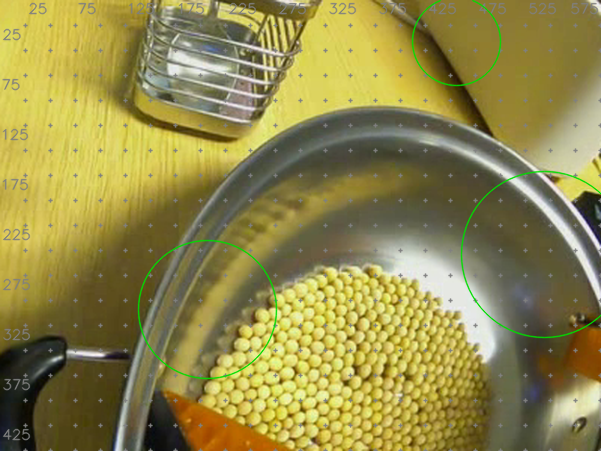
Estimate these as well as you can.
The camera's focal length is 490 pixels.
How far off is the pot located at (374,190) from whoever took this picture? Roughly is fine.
I'd say 227 mm.
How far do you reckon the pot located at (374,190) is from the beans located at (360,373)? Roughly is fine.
Approximately 94 mm.
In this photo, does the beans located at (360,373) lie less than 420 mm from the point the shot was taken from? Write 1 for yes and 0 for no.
1
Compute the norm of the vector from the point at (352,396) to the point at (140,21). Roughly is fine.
Around 293 mm.
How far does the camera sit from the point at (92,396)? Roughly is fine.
It's roughly 165 mm from the lens.
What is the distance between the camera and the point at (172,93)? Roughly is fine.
That's 234 mm.
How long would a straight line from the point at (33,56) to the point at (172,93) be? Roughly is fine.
Around 97 mm.
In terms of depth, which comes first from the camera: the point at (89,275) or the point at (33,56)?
Closer: the point at (89,275)
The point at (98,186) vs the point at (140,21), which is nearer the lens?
The point at (98,186), I think.
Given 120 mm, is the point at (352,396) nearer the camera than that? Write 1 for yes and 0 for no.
0
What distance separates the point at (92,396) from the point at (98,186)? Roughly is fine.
About 110 mm apart.
